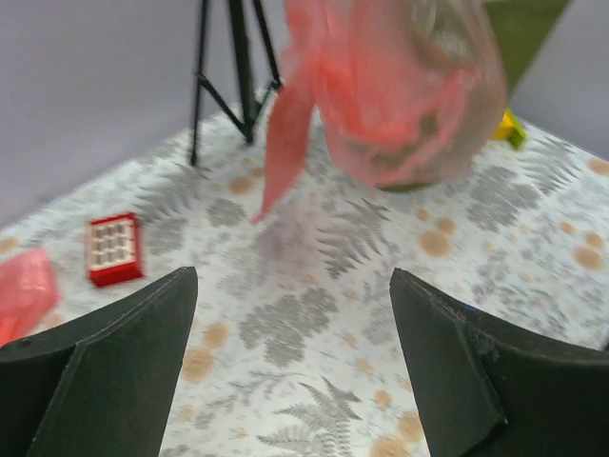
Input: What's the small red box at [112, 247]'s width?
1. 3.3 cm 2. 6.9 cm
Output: 2. 6.9 cm
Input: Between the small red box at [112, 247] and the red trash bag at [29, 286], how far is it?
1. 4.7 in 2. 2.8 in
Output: 1. 4.7 in
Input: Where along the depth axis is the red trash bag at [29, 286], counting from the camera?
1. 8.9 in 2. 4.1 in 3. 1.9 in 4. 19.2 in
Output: 4. 19.2 in
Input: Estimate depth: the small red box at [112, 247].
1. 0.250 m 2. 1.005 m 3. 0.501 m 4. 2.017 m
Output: 3. 0.501 m
